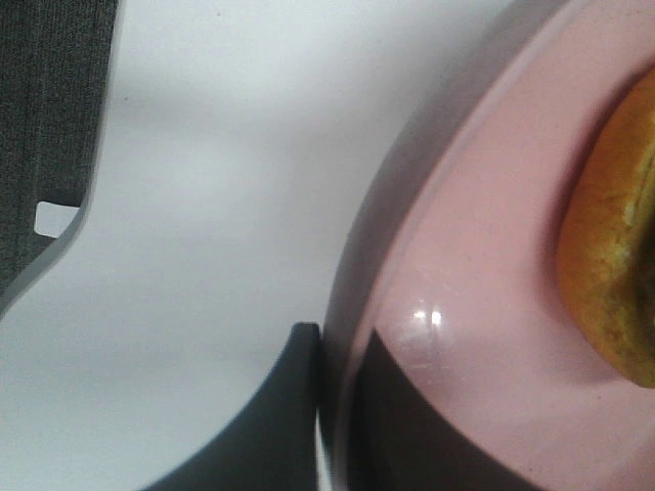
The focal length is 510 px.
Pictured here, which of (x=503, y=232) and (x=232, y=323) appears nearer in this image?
(x=503, y=232)

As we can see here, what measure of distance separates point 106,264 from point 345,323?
0.412ft

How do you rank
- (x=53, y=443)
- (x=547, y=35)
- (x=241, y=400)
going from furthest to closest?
(x=241, y=400) → (x=53, y=443) → (x=547, y=35)

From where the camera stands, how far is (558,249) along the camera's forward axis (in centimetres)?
13.4

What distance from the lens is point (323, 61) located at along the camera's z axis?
186 mm

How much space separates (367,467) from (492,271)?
0.222 ft

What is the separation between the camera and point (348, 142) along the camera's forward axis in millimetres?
204

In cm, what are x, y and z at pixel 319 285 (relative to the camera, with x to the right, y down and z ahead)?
(-0.4, 2.7, 23.0)

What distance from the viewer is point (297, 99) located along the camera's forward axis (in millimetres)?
188

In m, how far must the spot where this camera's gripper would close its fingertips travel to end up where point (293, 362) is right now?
0.03

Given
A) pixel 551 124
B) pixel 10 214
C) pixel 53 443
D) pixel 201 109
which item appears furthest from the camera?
pixel 10 214

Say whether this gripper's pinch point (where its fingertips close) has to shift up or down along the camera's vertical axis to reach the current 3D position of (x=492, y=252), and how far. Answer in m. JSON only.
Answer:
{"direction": "up", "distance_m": 0.025}

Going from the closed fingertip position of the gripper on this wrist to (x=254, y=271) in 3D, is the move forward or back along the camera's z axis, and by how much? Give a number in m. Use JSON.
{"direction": "forward", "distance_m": 0.093}

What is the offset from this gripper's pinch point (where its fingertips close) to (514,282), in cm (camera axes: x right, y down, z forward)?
(4.7, -1.7, 1.0)

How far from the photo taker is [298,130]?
19.4cm

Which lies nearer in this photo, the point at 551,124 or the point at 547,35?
the point at 547,35

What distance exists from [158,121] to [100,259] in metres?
0.06

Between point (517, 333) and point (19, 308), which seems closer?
point (517, 333)

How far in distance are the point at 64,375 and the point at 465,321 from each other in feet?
0.51

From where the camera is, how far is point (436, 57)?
0.20m

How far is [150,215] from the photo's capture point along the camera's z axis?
18.6cm

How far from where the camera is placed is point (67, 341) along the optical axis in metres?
0.19

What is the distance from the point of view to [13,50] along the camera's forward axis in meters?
0.67

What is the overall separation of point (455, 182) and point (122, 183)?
120 mm

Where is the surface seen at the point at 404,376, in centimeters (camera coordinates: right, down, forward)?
(1.4, 2.7, 9.2)

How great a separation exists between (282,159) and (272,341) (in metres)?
0.09

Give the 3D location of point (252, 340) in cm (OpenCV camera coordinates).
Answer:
(-3.4, 5.1, 22.8)
